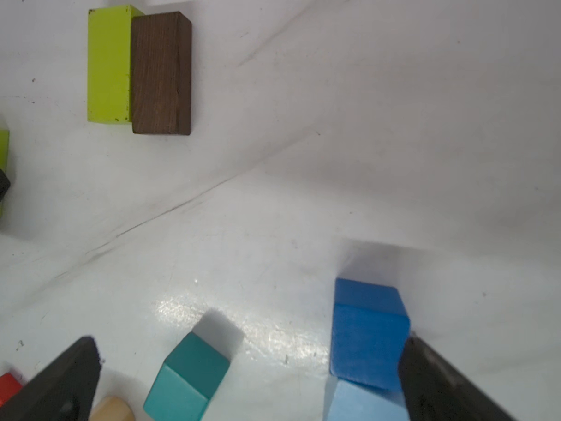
After a horizontal flip of the picture, would the yellow-green block near column 108, row 87 sit further to the left or right than the green block near column 194, row 366?
right
Asked to hand over the right-hand one of the two as seen in the picture, which would you give, the green block near column 194, row 366 or the light blue cube near column 364, row 414?
the light blue cube
From the camera's view, a person staring at the dark brown block near column 161, row 32 hears 'look at the light blue cube near column 364, row 414'. Which way do they turn, right or left?
right
Suppose the wrist-camera picture is spun 180 degrees. Of the yellow-green block near column 108, row 87 or the light blue cube near column 364, row 414, which ends up closer to the image's bottom?
the yellow-green block
Which half of the frame is the better place to drop a tool that must not touch the dark brown block near column 161, row 32, left or right?
right
